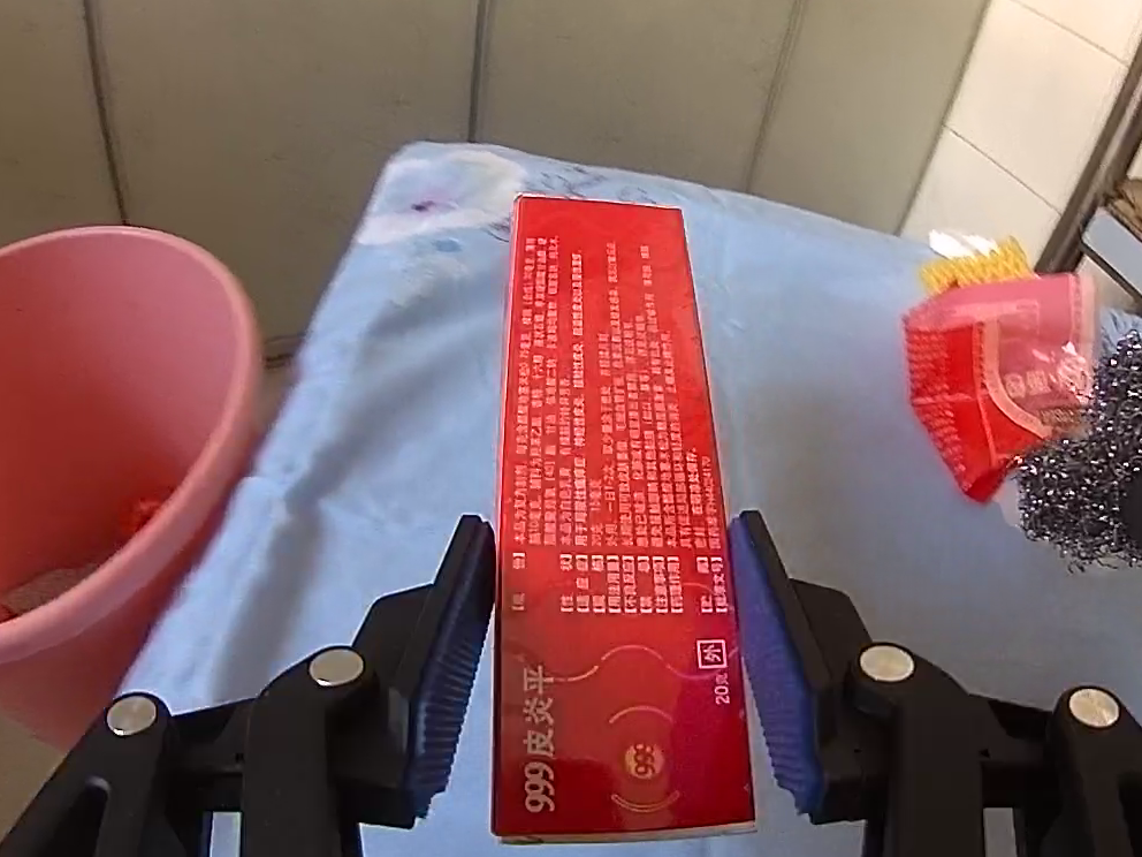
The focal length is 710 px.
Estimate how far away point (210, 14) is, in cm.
53.0
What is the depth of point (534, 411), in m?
0.131
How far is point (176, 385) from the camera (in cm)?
31.0
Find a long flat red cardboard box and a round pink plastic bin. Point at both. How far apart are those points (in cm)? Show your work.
Long flat red cardboard box: pixel (615, 485), depth ≈ 12.5 cm
Round pink plastic bin: pixel (33, 450), depth ≈ 29.3 cm
Offset across the image ≈ 32.2 cm
Depth offset = 29.3 - 12.5 = 16.8 cm
Straight-line distance = √(offset across the image² + depth offset²) = √(32.2² + 16.8²) = 36.3 cm
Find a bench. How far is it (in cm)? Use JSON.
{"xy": [344, 381], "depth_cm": 23.7}
